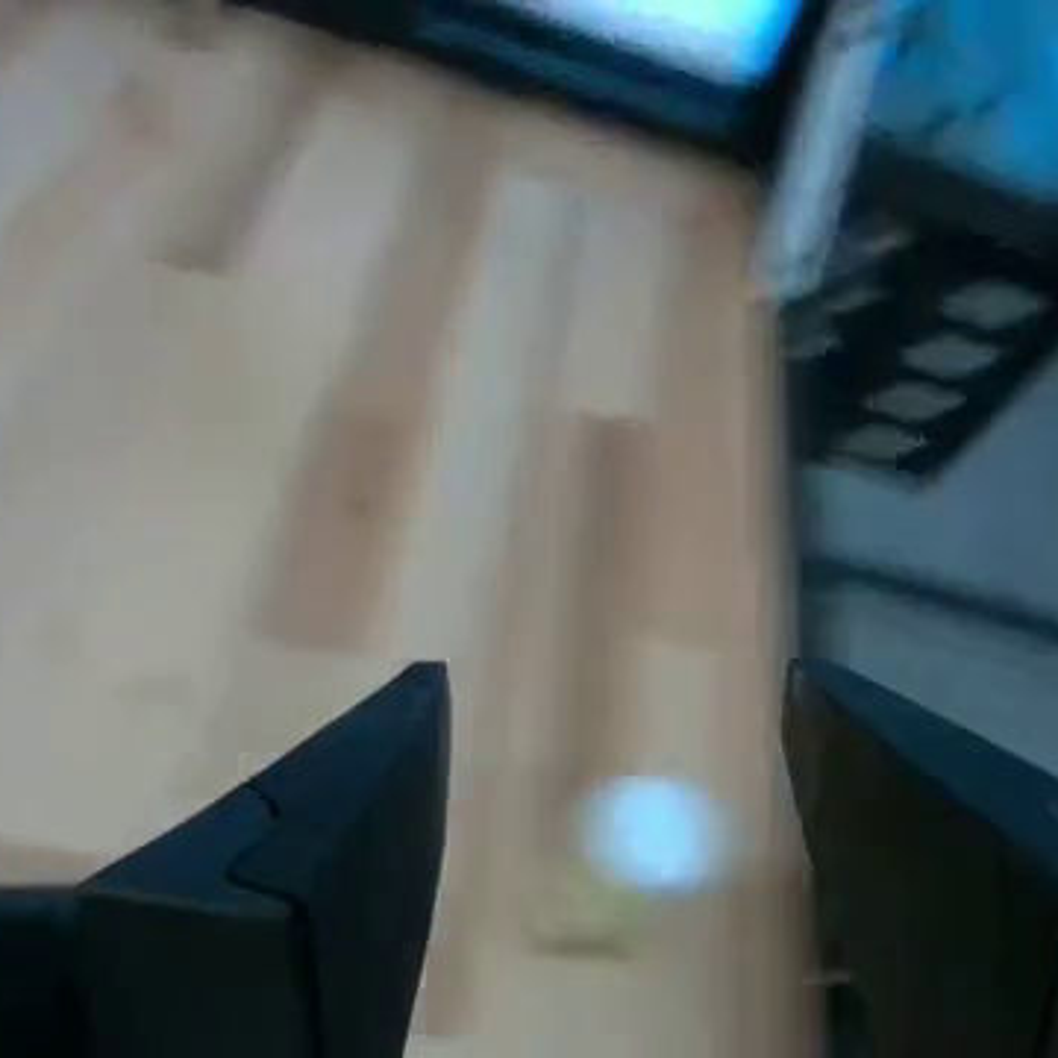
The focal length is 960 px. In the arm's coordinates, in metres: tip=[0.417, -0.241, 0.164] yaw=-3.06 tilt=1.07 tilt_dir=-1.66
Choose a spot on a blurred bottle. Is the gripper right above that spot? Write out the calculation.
Blurred bottle: at (645, 839)
Where the gripper would land: (365, 1036)
Error right in the image ≈ 0.050 m
Error up in the image ≈ 0.031 m
Image right, in the arm's axes = (cos(yaw), sin(yaw)) = (cos(-3.06), sin(-3.06)) = (-0.997, -0.082)
Image up, in the arm's axes = (-sin(yaw), cos(yaw)) = (0.082, -0.997)
Move = error right × image right + error up × image up = 0.050 × (-0.997, -0.082) + 0.031 × (0.082, -0.997) = (-0.047, -0.035) m
Target = tip + move = (0.417, -0.241) + (-0.047, -0.035) = (0.370, -0.276) m
Distance to move = √((-0.047)² + (-0.035)²) = 0.059 m
Lined up (within 0.02 m)? 0.059 ≥ 0.02, so no
